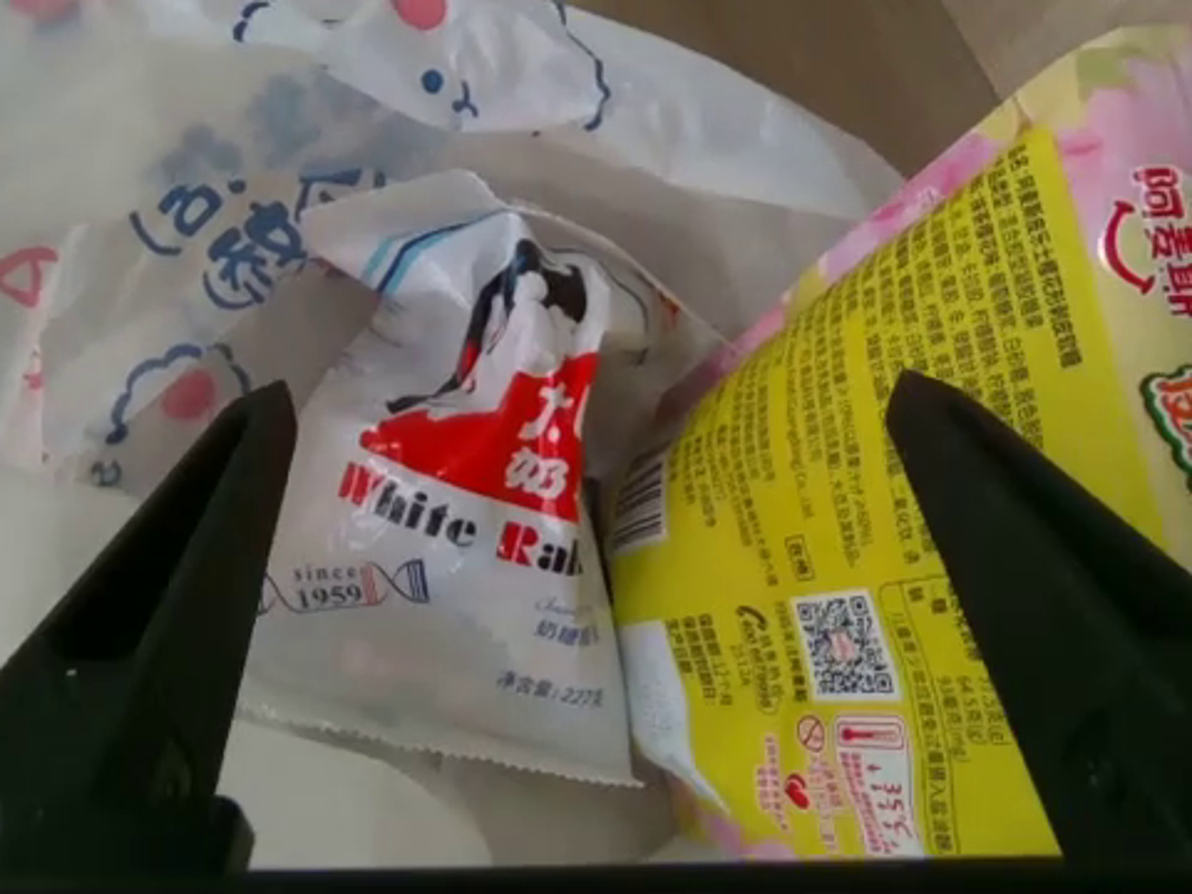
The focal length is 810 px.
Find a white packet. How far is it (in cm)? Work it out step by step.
Position in the image: (435, 634)
Edge pixels: (429, 748), (511, 210)
Apparent size = sqrt((511 - 429)^2 + (748 - 210)^2) = 544 px
Actual size: about 14.6 cm
Depth = focal length * actual size / apparent size = 810 * 14.6 / 544 = 21.7 cm
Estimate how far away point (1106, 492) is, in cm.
13.7
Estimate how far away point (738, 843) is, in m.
0.21
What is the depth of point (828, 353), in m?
0.19
